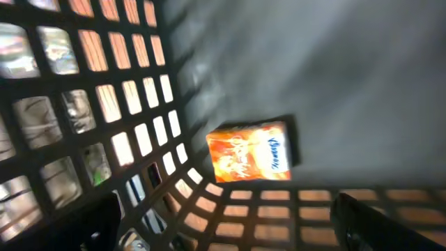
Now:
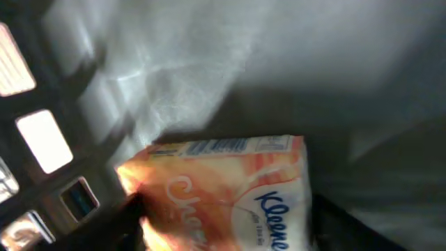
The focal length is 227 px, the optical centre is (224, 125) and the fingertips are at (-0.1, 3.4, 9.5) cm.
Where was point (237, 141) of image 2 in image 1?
[257, 125]
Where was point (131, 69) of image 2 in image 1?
[210, 94]
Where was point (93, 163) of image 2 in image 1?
[186, 139]
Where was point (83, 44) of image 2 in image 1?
[192, 82]
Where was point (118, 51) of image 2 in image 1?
[206, 86]
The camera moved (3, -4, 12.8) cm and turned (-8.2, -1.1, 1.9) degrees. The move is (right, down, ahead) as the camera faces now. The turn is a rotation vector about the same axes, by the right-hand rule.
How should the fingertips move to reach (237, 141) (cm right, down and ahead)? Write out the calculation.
In image 1: (257, 125)
Lens distortion: small
Corrected for the turn = (257, 125) rotated by (8.2, 1.1, -1.9) degrees = (261, 91)
Parallax in y = 91 - 141 = -50 px
Pixels from centre = 91 - 125 = -34 px
Depth = (focal length * move down - pixels from centre * move ahead) / parallax = (227 * (-4) - (-34) * 12.8) / (-50) = (-908 - (-435.2)) / (-50) = -472.8 / (-50) = 9.5 cm
Right of the camera = (x - centre x) * depth / focal length = (237 - 224) * 9.5 / 227 = 0.5 cm
Down from the camera = (y - centre y) * depth / focal length = (141 - 125) * 9.5 / 227 = 0.7 cm
From the fingertips = (right, down, depth) - fingertips = (0.5, 0.7, 9.5) - (-0.1, 3.4, 9.5) = (0.6, -2.7, 0.0) cm
Is that point where the fingertips would close? no
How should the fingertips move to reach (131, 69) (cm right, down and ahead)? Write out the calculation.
In image 1: (210, 94)
Lens distortion: small
Corrected for the turn = (210, 94) rotated by (8.2, 1.1, -1.9) degrees = (212, 60)
Parallax in x = 212 - 131 = 81 px
Pixels from centre = 212 - 224 = -12 px
Depth = (focal length * move right - pixels from centre * move ahead) / parallax = (227 * 3 - (-12) * 12.8) / 81 = (681 - (-153.6)) / 81 = 834.6 / 81 = 10.3 cm
Right of the camera = (x - centre x) * depth / focal length = (131 - 224) * 10.3 / 227 = -4.2 cm
Down from the camera = (y - centre y) * depth / focal length = (69 - 125) * 10.3 / 227 = -2.5 cm
From the fingertips = (right, down, depth) - fingertips = (-4.2, -2.5, 10.3) - (-0.1, 3.4, 9.5) = (-4.1, -5.9, 0.8) cm
Is that point where the fingertips would close? no
